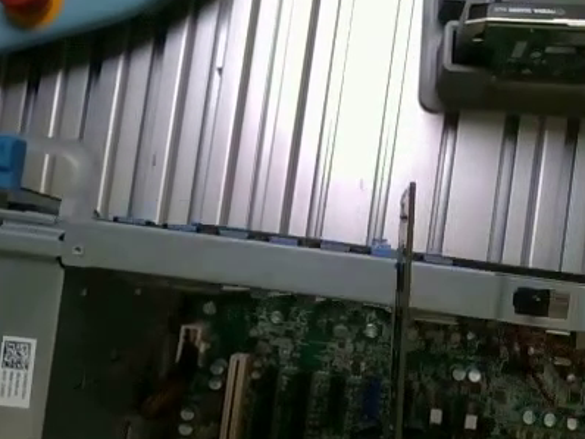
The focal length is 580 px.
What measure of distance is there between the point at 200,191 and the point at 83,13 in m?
0.125

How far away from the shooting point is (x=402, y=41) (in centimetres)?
38.6

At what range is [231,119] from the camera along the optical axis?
38.8cm

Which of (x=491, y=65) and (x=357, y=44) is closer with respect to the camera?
(x=491, y=65)

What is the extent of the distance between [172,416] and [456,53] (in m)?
0.273

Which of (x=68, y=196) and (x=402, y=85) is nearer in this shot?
(x=68, y=196)

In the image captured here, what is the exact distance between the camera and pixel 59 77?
0.405 meters

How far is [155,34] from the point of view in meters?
0.403

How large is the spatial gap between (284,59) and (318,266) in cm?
22.3

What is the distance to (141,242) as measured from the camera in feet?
0.697

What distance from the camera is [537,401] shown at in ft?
1.085

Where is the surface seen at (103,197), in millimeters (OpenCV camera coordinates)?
(-121, -13, 388)

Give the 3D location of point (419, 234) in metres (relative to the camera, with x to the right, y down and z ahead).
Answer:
(0.082, 0.010, 0.368)

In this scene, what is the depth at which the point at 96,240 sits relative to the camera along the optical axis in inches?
8.46

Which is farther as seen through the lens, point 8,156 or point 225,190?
point 225,190

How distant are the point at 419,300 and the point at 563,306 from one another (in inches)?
2.01

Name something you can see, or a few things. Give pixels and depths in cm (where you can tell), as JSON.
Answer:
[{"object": "green board", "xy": [535, 403], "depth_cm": 33.0}, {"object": "ram", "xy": [403, 301]}]

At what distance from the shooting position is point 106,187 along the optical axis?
1.276 ft
